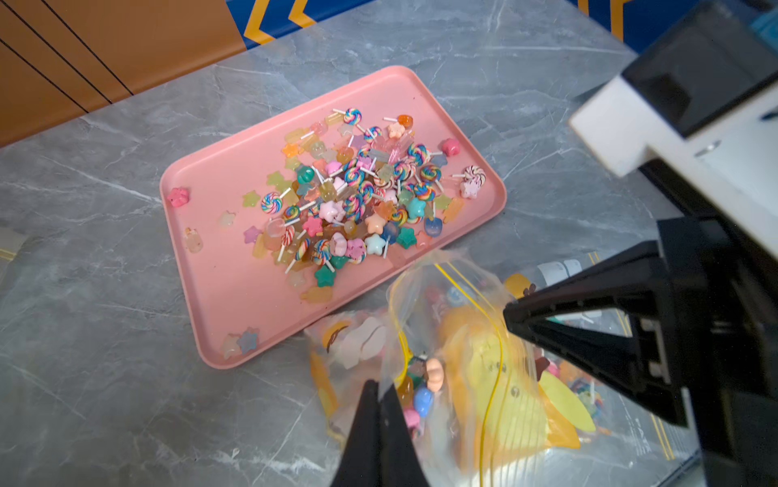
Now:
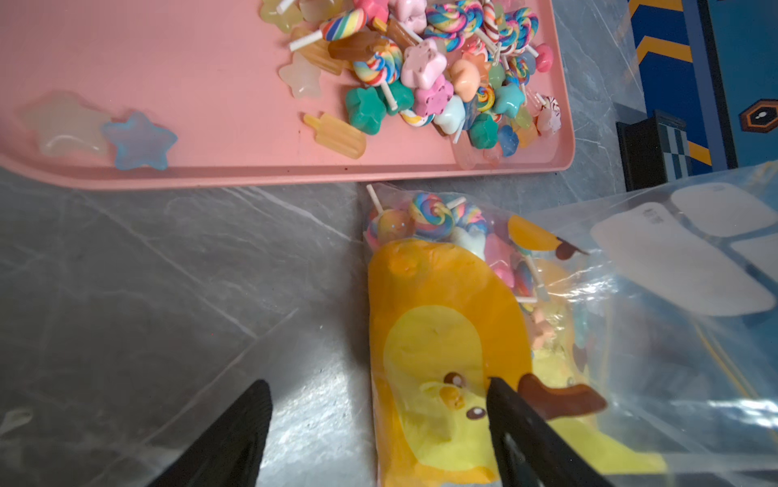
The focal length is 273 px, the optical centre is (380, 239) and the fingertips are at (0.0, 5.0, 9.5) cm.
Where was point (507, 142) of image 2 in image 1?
[430, 229]
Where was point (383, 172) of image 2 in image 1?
[345, 299]
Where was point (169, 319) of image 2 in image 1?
[270, 405]
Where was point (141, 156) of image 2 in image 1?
[248, 345]
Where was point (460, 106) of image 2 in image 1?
[378, 238]
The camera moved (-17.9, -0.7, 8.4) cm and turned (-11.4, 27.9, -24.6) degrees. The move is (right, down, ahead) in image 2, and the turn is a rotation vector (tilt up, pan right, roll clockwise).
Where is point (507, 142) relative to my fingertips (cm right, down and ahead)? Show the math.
In image 1: (430, 229)
Lens distortion: small
Without the rotation = (430, 229) rotated by (11.4, -27.9, 24.6) degrees = (309, 167)
Shift in x = 309 - 507 = -198 px
Pixels from centre = 309 - 380 = -71 px
Depth = (focal length * move right - pixels from centre * move ahead) / shift = (273 * (-17.9) - (-71) * 8.4) / (-198) = (-4886.7 - (-596.4)) / (-198) = -4290.3 / (-198) = 21.7 cm
Right of the camera ≈ 10.1 cm
Down from the camera ≈ -7.2 cm
From the fingertips = (right, down, depth) - fingertips = (10.1, -7.2, 21.7) - (0.0, 5.0, 9.5) = (10.1, -12.2, 12.2) cm
Would the fingertips close on that exact spot? no
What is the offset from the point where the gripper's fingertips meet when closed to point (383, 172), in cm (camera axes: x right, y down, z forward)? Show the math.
In image 1: (345, 299)
Lens distortion: small
Without the rotation = (345, 299) rotated by (11.4, -27.9, 24.6) degrees = (178, 195)
Shift in x = 178 - 383 = -205 px
Pixels from centre = 178 - 380 = -202 px
Depth = (focal length * move right - pixels from centre * move ahead) / shift = (273 * (-17.9) - (-202) * 8.4) / (-205) = (-4886.7 - (-1696.8)) / (-205) = -3189.9 / (-205) = 15.6 cm
Right of the camera ≈ 0.1 cm
Down from the camera ≈ -3.6 cm
From the fingertips = (right, down, depth) - fingertips = (0.1, -3.6, 15.6) - (0.0, 5.0, 9.5) = (0.1, -8.6, 6.1) cm
Would the fingertips close on that exact spot? no
